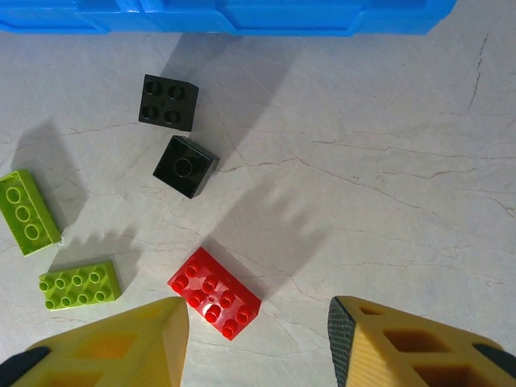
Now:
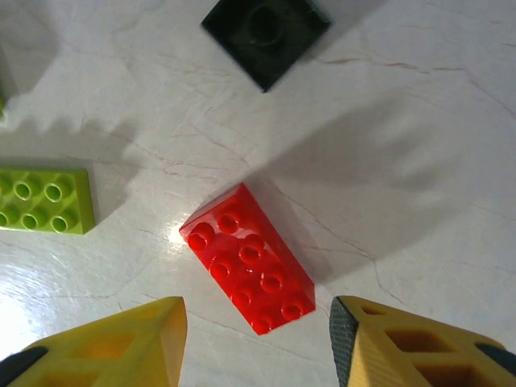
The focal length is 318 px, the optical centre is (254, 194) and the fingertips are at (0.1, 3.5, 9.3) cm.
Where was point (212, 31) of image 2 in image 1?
[158, 176]
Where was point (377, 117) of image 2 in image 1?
[262, 192]
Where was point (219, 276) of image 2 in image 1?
[195, 305]
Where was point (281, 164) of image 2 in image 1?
[219, 230]
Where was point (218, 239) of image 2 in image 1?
[189, 282]
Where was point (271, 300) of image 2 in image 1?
[229, 314]
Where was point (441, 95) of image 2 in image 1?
[290, 173]
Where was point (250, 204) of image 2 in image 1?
[205, 257]
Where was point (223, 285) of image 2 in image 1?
[199, 311]
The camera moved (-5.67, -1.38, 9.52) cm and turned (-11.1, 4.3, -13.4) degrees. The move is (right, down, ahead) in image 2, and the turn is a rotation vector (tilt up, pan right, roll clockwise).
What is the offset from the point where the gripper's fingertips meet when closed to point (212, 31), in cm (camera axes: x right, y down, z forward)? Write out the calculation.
In image 1: (158, 176)
Lens distortion: small
Corrected for the turn = (158, 176) rotated by (11.1, -4.3, 13.4) degrees = (142, 85)
Parallax in x = 142 - 212 = -70 px
Pixels from centre = 142 - 254 = -112 px
Depth = (focal length * move right - pixels from centre * move ahead) / parallax = (318 * (-5.67) - (-112) * 9.52) / (-70) = (-1803.06 - (-1066.24)) / (-70) = -736.82 / (-70) = 10.5 cm
Right of the camera = (x - centre x) * depth / focal length = (212 - 254) * 10.5 / 318 = -1.4 cm
Down from the camera = (y - centre y) * depth / focal length = (31 - 194) * 10.5 / 318 = -5.4 cm
Offset = (right, down, depth) - fingertips = (-1.4, -5.4, 10.5) - (0.1, 3.5, 9.3) = (-1.5, -8.9, 1.2) cm
Between the fingers? no
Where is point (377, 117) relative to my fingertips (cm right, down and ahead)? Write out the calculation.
In image 1: (262, 192)
Lens distortion: small
Corrected for the turn = (262, 192) rotated by (11.1, -4.3, 13.4) degrees = (246, 129)
Parallax in x = 246 - 377 = -131 px
Pixels from centre = 246 - 254 = -8 px
Depth = (focal length * move right - pixels from centre * move ahead) / parallax = (318 * (-5.67) - (-8) * 9.52) / (-131) = (-1803.06 - (-76.16)) / (-131) = -1726.9 / (-131) = 13.2 cm
Right of the camera = (x - centre x) * depth / focal length = (377 - 254) * 13.2 / 318 = 5.1 cm
Down from the camera = (y - centre y) * depth / focal length = (117 - 194) * 13.2 / 318 = -3.2 cm
Offset = (right, down, depth) - fingertips = (5.1, -3.2, 13.2) - (0.1, 3.5, 9.3) = (5.0, -6.7, 3.9) cm
Between the fingers? no
